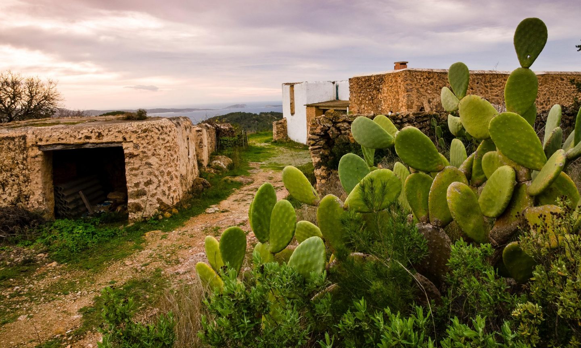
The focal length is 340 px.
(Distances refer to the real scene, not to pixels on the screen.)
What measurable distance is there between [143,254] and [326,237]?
3.06m

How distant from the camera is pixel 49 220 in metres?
5.17

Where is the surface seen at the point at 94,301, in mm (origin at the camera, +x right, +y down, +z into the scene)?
(-1864, 1216, 3252)

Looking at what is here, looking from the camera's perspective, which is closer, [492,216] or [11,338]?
[492,216]

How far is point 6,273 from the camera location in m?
3.72

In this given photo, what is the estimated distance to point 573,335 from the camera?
1086 millimetres

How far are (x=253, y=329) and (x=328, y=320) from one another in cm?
32

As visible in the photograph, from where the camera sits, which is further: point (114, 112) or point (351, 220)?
point (114, 112)

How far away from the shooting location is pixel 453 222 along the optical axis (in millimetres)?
2811

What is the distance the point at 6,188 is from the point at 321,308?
5.66m

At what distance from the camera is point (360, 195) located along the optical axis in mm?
1968

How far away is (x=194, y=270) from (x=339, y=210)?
2.39m

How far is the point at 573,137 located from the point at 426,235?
109cm

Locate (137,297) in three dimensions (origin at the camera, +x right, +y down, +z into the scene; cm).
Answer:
(-146, 119, 328)

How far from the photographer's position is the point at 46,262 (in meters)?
4.06

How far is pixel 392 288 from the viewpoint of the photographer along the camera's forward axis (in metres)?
1.42

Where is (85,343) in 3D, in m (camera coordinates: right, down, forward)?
(-1.59, 1.31, 2.65)

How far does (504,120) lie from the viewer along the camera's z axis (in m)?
1.94

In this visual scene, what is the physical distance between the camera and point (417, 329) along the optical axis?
50.6 inches

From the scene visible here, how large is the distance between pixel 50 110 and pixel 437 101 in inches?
552

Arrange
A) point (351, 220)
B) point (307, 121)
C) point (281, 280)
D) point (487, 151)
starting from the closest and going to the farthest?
point (281, 280)
point (351, 220)
point (487, 151)
point (307, 121)

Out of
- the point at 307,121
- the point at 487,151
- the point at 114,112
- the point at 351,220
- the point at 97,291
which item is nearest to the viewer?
the point at 351,220

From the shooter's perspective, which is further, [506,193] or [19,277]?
[19,277]
